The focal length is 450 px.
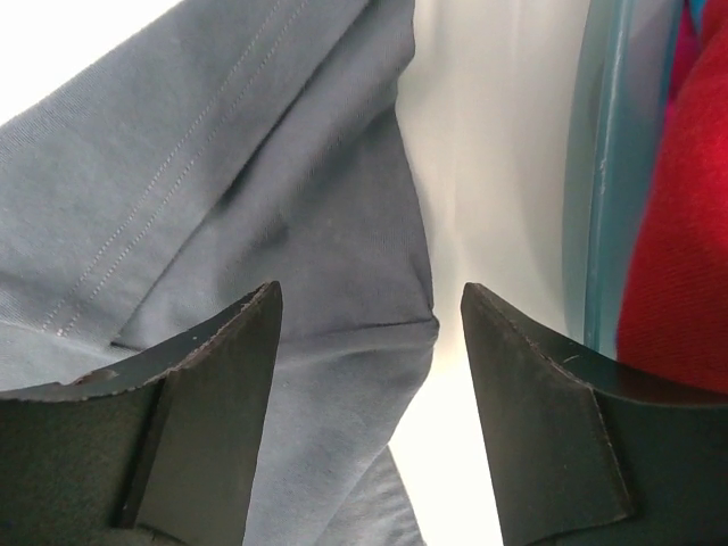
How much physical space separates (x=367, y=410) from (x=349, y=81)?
0.129 m

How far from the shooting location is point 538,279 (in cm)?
18.7

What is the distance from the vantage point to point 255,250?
0.173 m

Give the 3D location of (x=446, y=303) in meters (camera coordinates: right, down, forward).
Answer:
(0.034, 0.009, 0.192)

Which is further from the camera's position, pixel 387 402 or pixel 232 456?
pixel 387 402

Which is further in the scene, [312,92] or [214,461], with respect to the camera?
[312,92]

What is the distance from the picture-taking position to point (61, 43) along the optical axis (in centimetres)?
16.9

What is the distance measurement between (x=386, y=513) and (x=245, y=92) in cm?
18.3

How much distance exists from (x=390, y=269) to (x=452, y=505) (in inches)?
4.48

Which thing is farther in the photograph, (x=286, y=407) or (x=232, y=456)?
(x=286, y=407)

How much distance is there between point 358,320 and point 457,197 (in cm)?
6.4

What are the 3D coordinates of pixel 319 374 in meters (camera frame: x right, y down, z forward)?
(-0.019, 0.037, 0.182)

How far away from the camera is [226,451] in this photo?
0.346 ft

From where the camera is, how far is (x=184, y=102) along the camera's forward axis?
157 millimetres

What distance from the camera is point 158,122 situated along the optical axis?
0.518ft

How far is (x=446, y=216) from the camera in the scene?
7.34 inches

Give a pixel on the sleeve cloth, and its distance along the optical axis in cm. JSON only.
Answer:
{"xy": [308, 228], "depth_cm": 17.5}

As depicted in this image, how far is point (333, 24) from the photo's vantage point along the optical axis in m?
0.153
